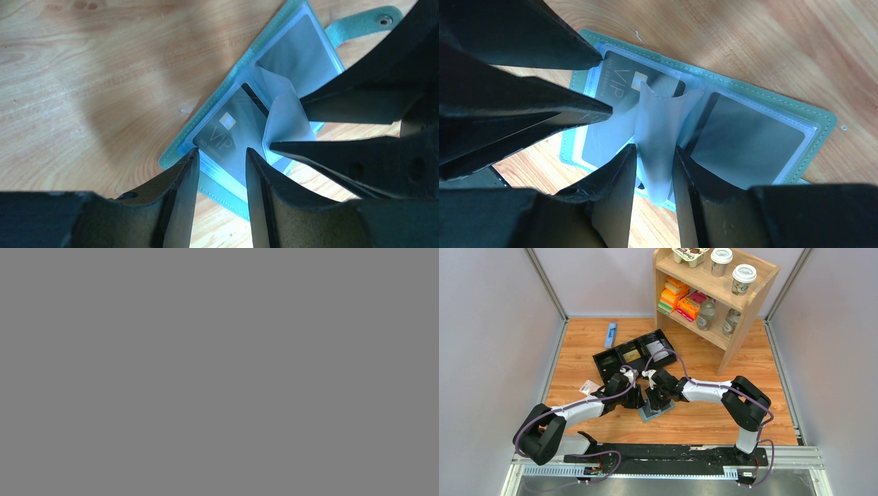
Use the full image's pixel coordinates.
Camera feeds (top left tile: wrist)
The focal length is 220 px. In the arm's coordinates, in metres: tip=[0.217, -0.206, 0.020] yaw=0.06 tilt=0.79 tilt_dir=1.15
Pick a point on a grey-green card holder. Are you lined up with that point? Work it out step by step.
Grey-green card holder: pixel (192, 135)
Spot straight below the gripper: (216, 148)
Offset right in the picture ≈ -0.016 m
Offset up in the picture ≈ 0.011 m
Picture right, in the arm's axes = (cos(yaw), sin(yaw)) = (cos(0.06), sin(0.06)) = (0.998, 0.060)
Picture up, in the arm's axes = (-sin(yaw), cos(yaw)) = (-0.060, 0.998)
Move = offset right × picture right + offset up × picture up = -0.016 × (0.998, 0.060) + 0.011 × (-0.060, 0.998) = (-0.017, 0.010) m
Goal = tip + move = (0.217, -0.206) + (-0.017, 0.010) = (0.200, -0.196) m
Distance to move = √((-0.017)² + 0.010²) = 0.01972 m
Lined up (within 0.02 m)? 0.01972 < 0.02, so yes
